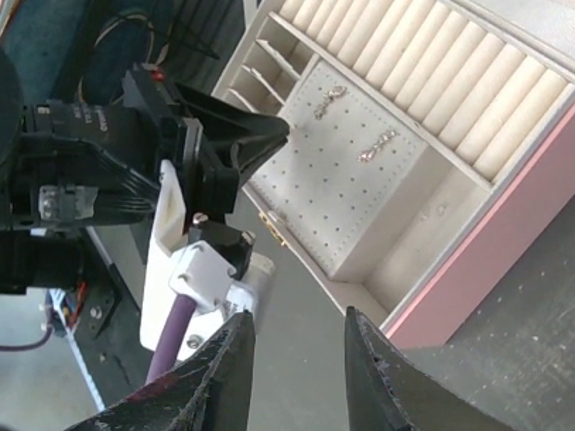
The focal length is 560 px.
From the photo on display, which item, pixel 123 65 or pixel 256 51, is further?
pixel 123 65

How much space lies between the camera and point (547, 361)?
12.14 inches

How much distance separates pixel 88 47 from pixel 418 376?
405 mm

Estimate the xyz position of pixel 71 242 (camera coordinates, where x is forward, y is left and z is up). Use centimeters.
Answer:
(67.1, 25.8, -3.3)

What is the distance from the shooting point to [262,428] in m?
0.45

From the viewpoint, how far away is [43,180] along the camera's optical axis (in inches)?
9.15

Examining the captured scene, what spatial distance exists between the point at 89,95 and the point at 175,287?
1.143 feet

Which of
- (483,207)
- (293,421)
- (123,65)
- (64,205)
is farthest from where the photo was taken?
(123,65)

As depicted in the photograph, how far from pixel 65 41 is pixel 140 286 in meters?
0.27

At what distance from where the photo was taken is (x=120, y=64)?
491 millimetres

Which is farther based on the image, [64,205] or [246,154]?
[246,154]

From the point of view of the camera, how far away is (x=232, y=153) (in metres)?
0.26

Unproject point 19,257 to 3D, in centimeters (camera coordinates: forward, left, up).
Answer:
(60.6, 29.0, -4.6)

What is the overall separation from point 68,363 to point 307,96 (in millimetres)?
501

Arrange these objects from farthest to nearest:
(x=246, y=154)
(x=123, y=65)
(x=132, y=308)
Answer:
1. (x=132, y=308)
2. (x=123, y=65)
3. (x=246, y=154)

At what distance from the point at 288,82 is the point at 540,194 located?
190mm

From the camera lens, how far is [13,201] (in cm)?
23.3

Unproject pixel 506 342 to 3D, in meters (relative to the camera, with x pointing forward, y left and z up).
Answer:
(0.326, -0.133, -0.077)

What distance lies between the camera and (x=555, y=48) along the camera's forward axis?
0.828 feet

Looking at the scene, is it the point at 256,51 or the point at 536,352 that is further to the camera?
the point at 256,51

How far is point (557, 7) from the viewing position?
0.25 m

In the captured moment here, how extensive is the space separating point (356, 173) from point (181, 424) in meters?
0.26

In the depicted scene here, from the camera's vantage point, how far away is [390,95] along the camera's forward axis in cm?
32.6
